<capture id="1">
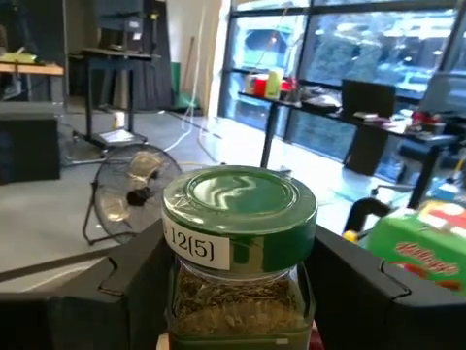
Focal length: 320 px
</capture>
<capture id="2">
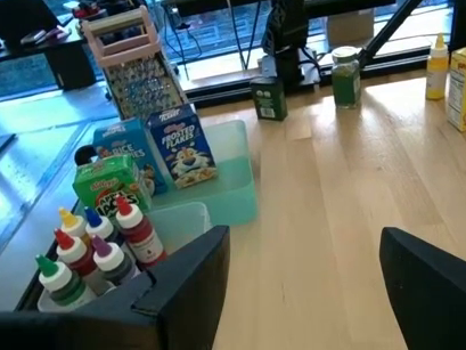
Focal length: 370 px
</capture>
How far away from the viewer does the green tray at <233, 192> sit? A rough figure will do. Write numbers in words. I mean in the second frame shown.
Forty-nine centimetres.

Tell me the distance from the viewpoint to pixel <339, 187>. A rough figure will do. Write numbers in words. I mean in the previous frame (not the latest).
Three hundred seven centimetres.

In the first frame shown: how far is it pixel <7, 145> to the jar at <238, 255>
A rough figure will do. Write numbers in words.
Two hundred fifty-six centimetres.

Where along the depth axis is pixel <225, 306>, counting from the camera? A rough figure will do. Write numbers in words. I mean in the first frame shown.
Eight centimetres.

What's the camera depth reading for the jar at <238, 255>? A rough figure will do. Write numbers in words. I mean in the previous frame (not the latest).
Eight centimetres.

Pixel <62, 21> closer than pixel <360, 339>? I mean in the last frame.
No.

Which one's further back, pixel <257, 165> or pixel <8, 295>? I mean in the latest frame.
Pixel <8, 295>.

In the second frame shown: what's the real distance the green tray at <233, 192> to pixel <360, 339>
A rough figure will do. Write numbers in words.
Twenty-three centimetres.

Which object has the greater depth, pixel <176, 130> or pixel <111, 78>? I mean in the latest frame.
Pixel <111, 78>.

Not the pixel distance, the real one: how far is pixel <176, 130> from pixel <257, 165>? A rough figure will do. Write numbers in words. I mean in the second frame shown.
Fifteen centimetres.

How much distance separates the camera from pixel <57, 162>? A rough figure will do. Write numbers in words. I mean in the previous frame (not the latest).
Two hundred thirty-two centimetres.

